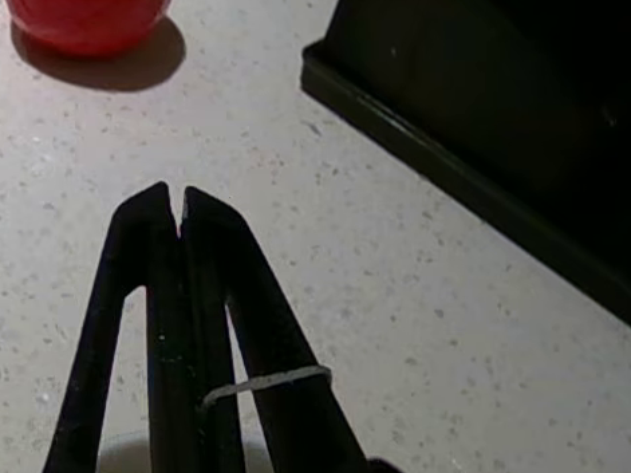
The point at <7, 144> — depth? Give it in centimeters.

33.5

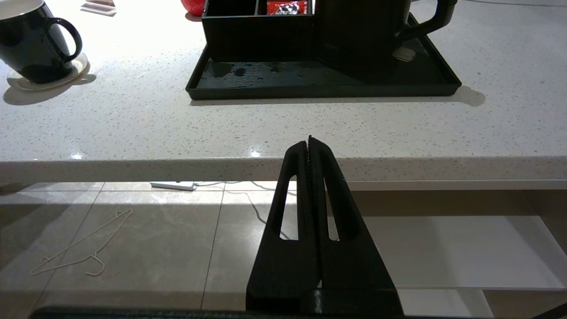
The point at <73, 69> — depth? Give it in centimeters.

44.9

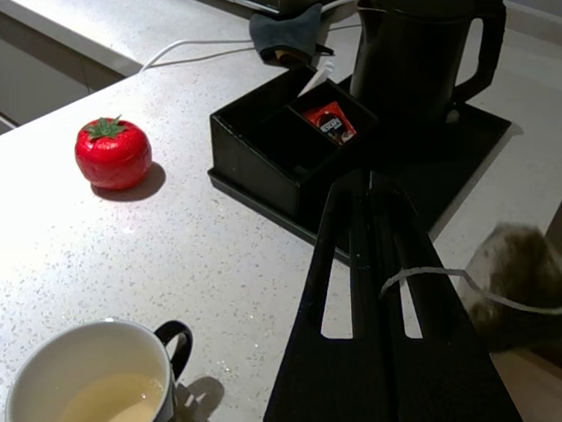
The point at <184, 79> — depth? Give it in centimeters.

71.9

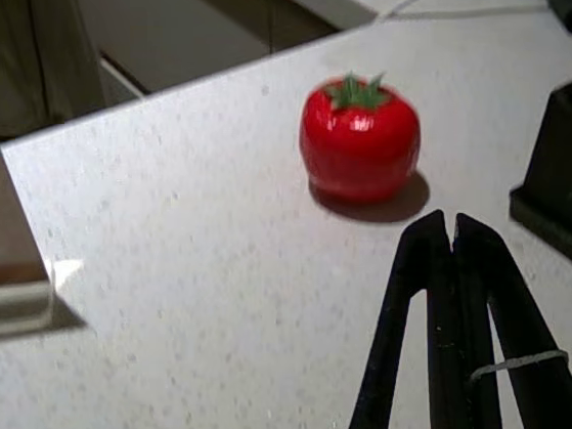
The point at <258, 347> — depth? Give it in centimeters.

35.1

